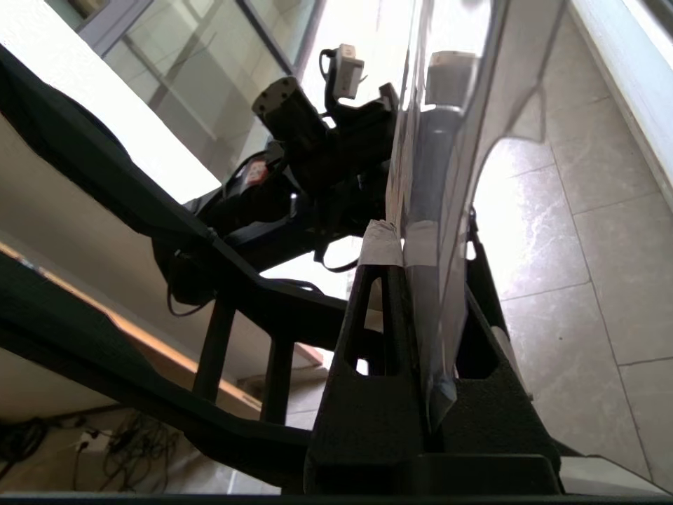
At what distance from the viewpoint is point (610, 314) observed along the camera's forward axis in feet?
4.366

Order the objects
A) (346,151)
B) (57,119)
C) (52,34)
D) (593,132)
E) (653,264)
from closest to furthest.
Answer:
(57,119)
(346,151)
(52,34)
(653,264)
(593,132)

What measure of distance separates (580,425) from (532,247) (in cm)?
65.6

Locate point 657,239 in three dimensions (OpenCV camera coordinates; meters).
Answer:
(1.017, -0.041, 1.384)

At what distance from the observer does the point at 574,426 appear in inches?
47.48

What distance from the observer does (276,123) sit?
45.5cm

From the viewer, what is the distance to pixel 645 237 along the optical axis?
4.641 ft

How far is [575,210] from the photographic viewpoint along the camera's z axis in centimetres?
162.3

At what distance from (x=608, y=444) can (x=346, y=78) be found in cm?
118.9

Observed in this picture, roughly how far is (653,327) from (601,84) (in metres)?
1.207

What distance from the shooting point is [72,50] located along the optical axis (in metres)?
1.048

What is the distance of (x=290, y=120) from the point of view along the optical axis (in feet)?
1.493

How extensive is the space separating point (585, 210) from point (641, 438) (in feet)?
2.647

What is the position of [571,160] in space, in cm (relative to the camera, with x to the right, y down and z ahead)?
(94.2, -36.8, 177.6)

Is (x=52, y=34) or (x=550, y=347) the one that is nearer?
(x=52, y=34)

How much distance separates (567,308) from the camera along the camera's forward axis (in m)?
1.416

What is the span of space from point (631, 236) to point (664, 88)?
472 mm

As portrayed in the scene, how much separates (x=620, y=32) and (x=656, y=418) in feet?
4.075

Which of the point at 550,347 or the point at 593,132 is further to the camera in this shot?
the point at 593,132

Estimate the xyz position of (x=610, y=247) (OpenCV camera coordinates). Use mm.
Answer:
(909, -17, 1461)

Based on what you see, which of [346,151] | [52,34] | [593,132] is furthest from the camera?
[593,132]

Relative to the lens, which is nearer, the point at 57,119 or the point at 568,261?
the point at 57,119

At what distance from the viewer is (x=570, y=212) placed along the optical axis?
1.631m
